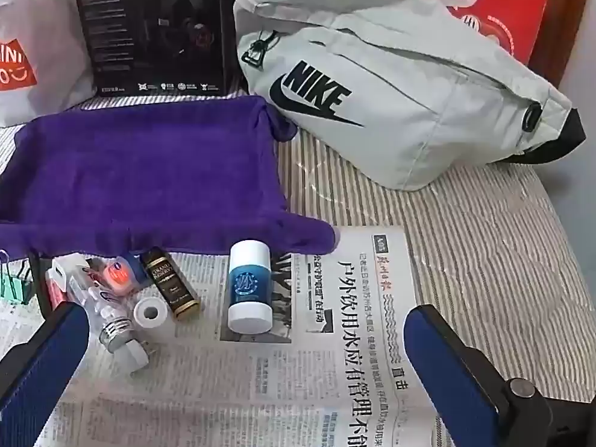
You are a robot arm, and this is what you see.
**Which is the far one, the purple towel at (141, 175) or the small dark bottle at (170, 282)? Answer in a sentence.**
Out of the purple towel at (141, 175) and the small dark bottle at (170, 282), the one further from the camera is the purple towel.

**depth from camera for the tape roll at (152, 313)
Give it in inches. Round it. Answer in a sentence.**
Measured from the camera, the tape roll at (152, 313) is 11 in away.

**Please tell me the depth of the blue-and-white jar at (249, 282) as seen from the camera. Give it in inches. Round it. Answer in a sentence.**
The estimated depth of the blue-and-white jar at (249, 282) from the camera is 12 in.

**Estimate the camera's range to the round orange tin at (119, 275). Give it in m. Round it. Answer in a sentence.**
The round orange tin at (119, 275) has a depth from the camera of 0.32 m.

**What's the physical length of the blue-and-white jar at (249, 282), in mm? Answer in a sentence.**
The true length of the blue-and-white jar at (249, 282), not its pixel size, is 82 mm.

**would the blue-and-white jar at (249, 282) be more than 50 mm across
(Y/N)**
N.

